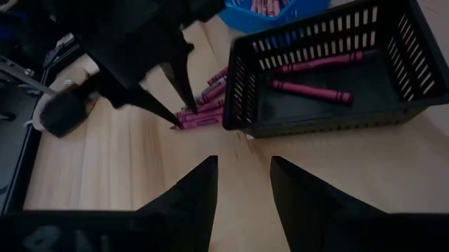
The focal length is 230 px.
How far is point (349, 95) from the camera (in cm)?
20.9
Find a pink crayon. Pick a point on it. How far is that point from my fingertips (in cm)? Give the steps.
Where the fingertips would meet: pixel (247, 167), depth: about 11.0 cm
Pink crayon: pixel (332, 95), depth: about 21.8 cm
Forward = object depth - fingertip depth = 21.8 - 11.0 = 10.8 cm
Right of the fingertips: about 9.3 cm
Down from the fingertips: about -5.0 cm
Straight-line distance = sqrt(forward^2 + right^2 + down^2) = sqrt(10.8^2 + 9.3^2 + (-5.0)^2) = 15.1 cm
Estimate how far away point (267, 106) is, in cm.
25.1
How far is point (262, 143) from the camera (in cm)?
23.3
